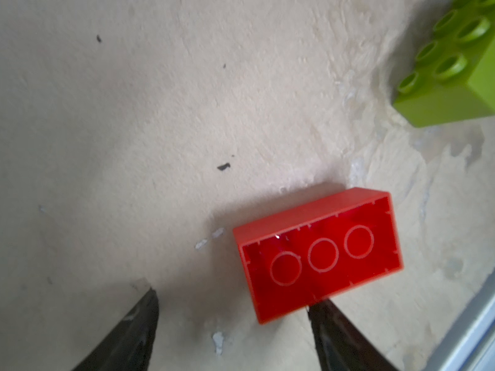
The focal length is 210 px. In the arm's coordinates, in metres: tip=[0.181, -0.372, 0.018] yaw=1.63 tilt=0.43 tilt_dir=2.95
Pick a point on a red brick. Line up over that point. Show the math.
Red brick: pixel (318, 253)
Where the gripper would land: (230, 288)
Gap right in the picture ≈ 0.035 m
Gap up in the picture ≈ 0.022 m
Picture right, in the arm's axes = (cos(yaw), sin(yaw)) = (cos(1.63), sin(1.63)) = (-0.059, 0.998)
Picture up, in the arm's axes = (-sin(yaw), cos(yaw)) = (-0.998, -0.059)
Move = gap right × picture right + gap up × picture up = 0.035 × (-0.059, 0.998) + 0.022 × (-0.998, -0.059) = (-0.024, 0.034) m
Target = tip + move = (0.181, -0.372) + (-0.024, 0.034) = (0.157, -0.338) m
Length of the move = √((-0.024)² + 0.034²) = 0.042 m
Already lined up (within 0.02 m)? 0.042 ≥ 0.02, so no
